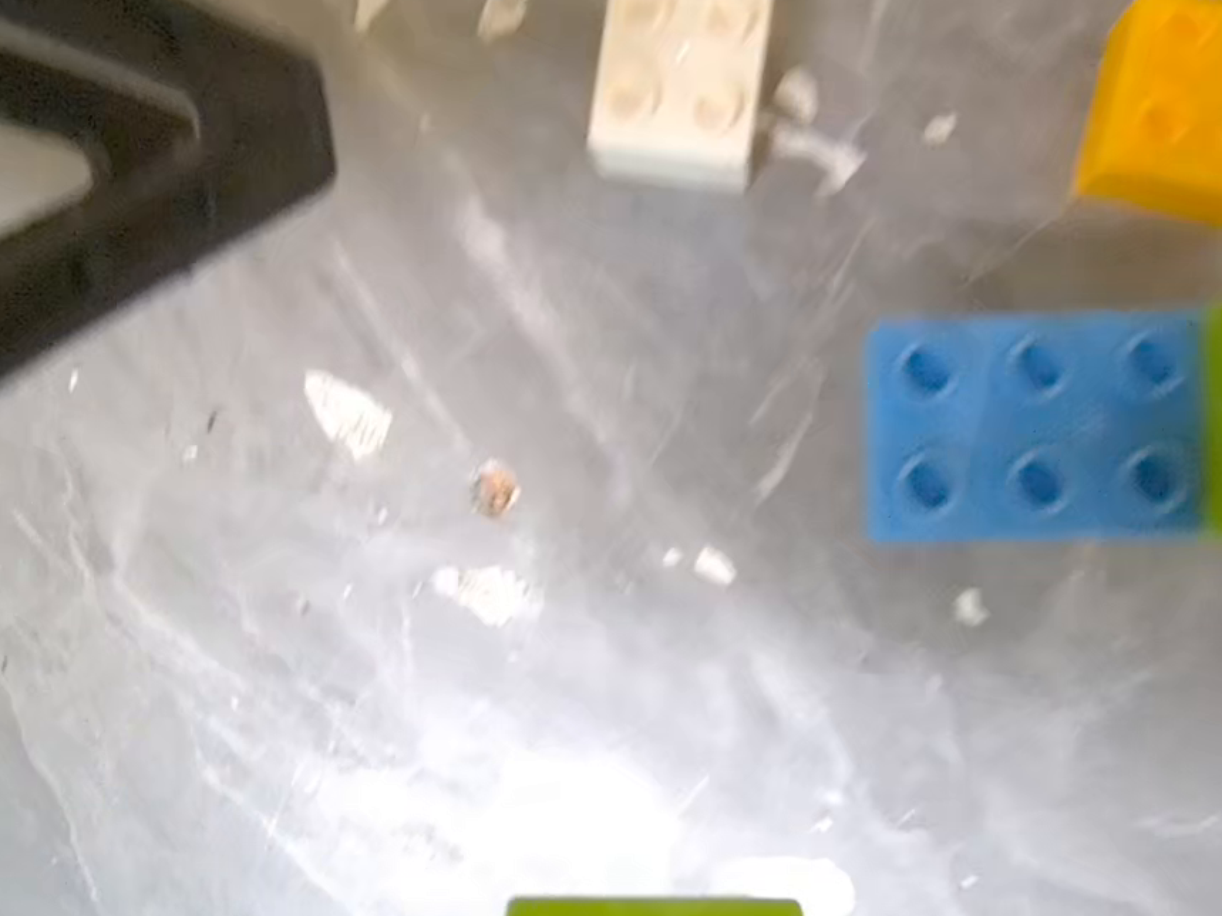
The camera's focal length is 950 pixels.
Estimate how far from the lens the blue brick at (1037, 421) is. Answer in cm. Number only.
14.1
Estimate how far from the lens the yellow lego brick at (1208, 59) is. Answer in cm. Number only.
17.0
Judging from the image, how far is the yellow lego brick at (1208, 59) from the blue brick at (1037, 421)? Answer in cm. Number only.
8.2
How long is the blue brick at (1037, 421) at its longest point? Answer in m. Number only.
0.048
